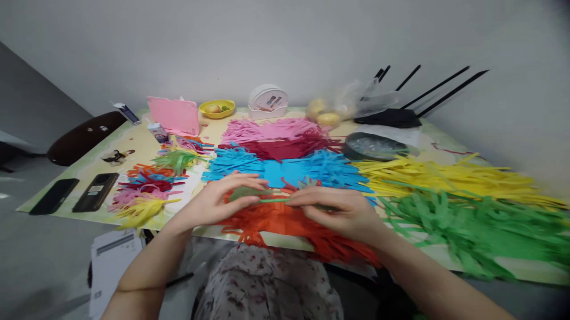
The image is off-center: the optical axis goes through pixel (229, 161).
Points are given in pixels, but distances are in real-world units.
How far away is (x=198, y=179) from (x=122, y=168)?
318 millimetres

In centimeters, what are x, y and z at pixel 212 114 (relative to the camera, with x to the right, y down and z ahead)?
(-8.4, -31.0, 71.2)

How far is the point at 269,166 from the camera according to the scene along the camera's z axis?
0.473m

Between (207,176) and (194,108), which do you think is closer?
(207,176)

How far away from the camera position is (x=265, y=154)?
503 mm

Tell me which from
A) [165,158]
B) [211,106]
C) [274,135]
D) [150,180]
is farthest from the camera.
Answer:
[211,106]

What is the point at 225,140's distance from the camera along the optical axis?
0.605 metres

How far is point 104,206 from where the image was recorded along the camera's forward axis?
43.1cm

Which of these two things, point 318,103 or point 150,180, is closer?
point 150,180

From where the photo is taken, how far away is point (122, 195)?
437 millimetres

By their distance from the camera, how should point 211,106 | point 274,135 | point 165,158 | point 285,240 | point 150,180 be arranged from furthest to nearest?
point 211,106 > point 274,135 > point 165,158 > point 150,180 > point 285,240

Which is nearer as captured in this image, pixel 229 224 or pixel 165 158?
pixel 229 224

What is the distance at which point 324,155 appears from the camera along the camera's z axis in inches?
17.22

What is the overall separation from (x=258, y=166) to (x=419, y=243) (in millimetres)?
427

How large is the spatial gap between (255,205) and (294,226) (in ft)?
0.352

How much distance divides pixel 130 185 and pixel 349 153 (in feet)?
2.420

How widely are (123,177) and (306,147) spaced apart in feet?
2.189

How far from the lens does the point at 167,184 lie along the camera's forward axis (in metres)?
0.437

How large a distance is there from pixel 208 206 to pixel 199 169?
320 mm

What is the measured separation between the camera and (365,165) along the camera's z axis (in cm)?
44.4

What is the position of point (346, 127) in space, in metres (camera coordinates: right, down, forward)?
(0.501, -0.190, 0.606)

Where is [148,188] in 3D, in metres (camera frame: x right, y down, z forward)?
(-0.240, 0.110, 0.424)

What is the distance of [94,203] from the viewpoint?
0.426m
